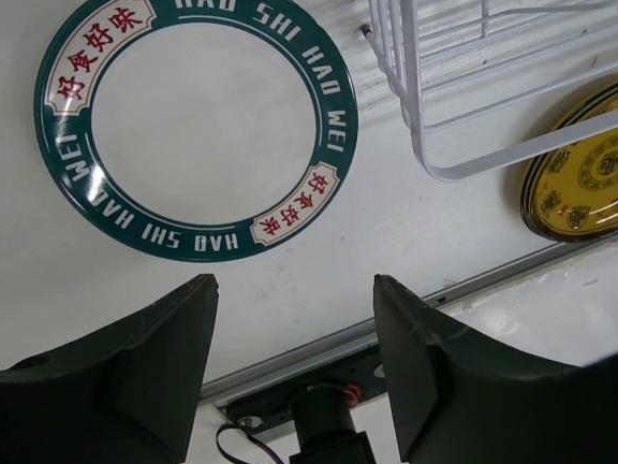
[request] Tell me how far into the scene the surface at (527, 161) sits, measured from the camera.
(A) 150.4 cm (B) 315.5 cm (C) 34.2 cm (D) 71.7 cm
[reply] C
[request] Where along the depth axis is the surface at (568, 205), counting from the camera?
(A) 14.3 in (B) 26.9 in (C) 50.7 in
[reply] A
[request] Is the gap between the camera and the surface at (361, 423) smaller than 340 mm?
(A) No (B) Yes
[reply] A
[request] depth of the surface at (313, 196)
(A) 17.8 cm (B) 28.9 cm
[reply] B
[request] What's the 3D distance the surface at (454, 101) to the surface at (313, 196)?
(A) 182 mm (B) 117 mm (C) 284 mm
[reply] B
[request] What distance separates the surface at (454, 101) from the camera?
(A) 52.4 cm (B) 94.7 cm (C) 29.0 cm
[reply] C
